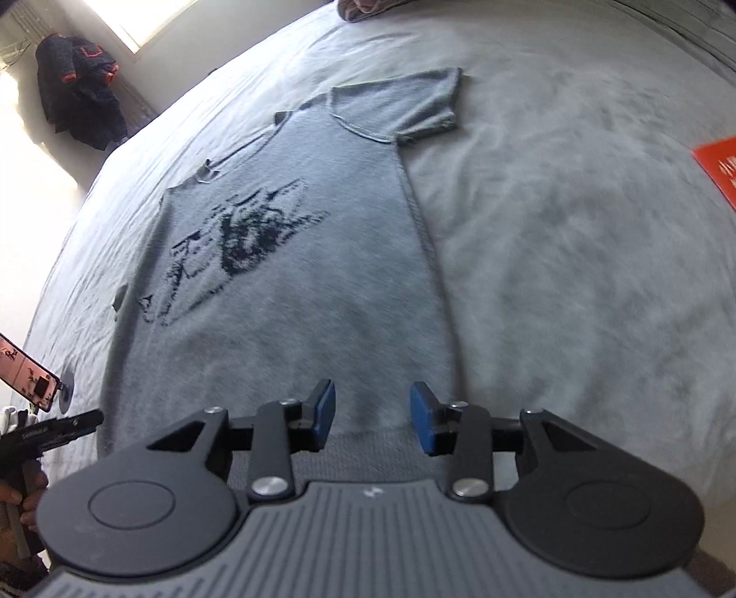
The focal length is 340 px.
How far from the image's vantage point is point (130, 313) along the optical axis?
380mm

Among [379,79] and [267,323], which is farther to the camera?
[379,79]

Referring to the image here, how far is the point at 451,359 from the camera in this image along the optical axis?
198 mm

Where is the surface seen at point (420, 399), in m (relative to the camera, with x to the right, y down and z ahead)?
(0.018, 0.034, 0.120)

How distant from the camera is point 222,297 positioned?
31.1 centimetres

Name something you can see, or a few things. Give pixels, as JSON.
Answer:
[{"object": "jacket", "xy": [78, 93]}, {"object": "phone", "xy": [28, 372]}]

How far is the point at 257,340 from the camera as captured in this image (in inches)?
10.53

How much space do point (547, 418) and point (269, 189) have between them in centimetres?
37.9

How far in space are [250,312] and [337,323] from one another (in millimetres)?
94

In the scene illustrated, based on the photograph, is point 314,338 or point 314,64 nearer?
point 314,338

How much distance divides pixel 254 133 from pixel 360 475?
538mm

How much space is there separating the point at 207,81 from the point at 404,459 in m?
1.58

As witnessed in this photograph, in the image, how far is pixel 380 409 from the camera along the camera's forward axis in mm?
200

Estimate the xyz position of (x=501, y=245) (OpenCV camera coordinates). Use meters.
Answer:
(0.089, -0.041, 0.220)

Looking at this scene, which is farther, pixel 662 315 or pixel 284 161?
pixel 284 161

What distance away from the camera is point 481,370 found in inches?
7.43

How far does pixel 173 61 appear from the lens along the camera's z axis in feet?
5.70

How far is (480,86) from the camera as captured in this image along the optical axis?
0.32m
